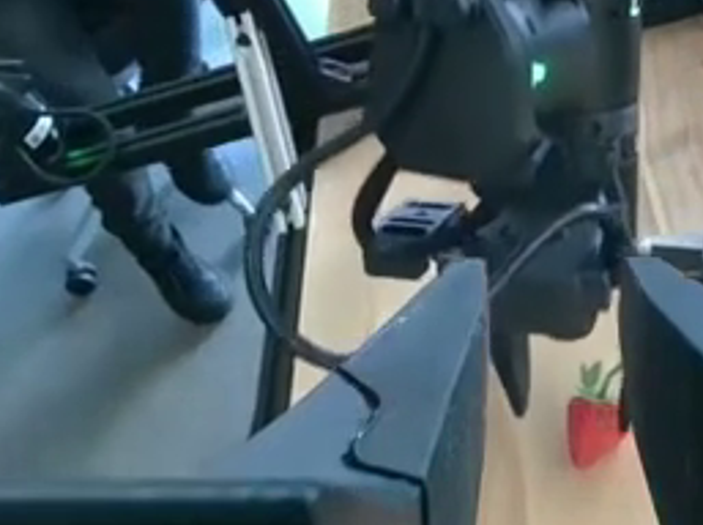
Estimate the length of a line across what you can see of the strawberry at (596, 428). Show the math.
True size ≈ 5.1 cm
Edges: (596, 365), (596, 463)
Size in pixels = 463 − 365 = 98 px
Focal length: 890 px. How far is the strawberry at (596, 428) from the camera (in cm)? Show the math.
Distance from the camera = focal length × true size ÷ size in pixels = 890 × 5.1 ÷ 98 = 46.3 cm
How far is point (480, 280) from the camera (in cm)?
9.7
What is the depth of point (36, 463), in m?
1.550
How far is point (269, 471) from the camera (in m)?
0.058
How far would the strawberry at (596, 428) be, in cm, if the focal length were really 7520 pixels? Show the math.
Distance from the camera = focal length × true size ÷ size in pixels = 7520 × 5.1 ÷ 98 = 391.3 cm
